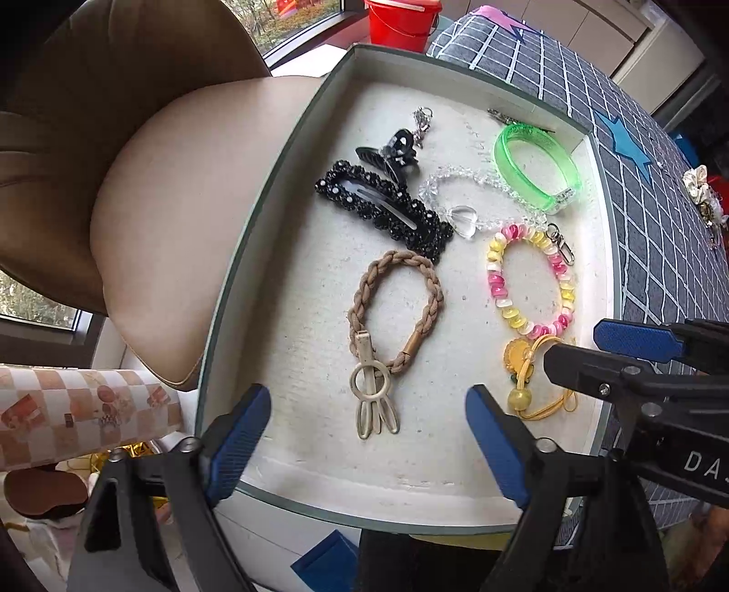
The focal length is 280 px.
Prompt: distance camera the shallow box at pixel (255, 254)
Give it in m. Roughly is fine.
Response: 0.13 m

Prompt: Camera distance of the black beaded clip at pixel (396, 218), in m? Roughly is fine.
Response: 0.15 m

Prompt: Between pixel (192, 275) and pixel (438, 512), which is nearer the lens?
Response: pixel (438, 512)

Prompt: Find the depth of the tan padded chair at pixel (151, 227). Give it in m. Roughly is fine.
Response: 0.28 m

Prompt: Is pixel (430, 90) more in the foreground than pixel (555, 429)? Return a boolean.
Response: false

